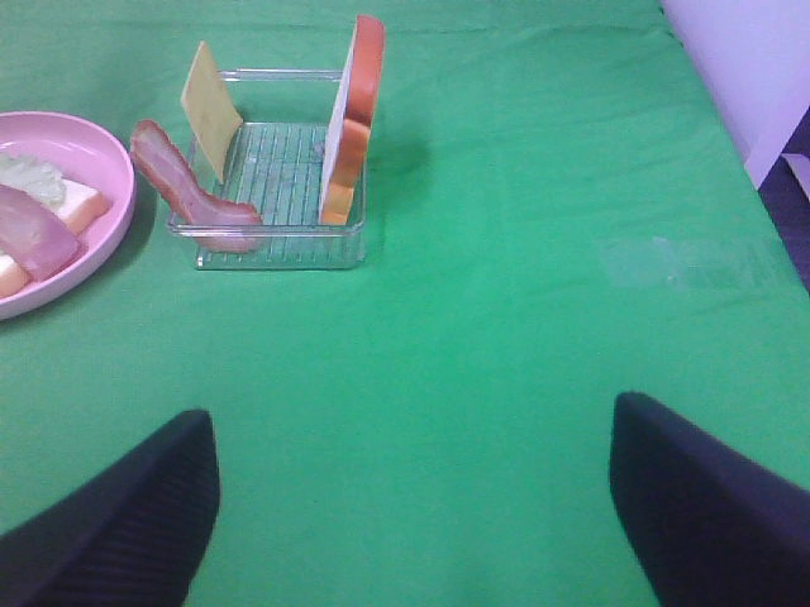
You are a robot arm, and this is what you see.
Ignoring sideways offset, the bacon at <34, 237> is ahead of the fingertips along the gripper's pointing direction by 32.5 centimeters.
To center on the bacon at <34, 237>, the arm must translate left.
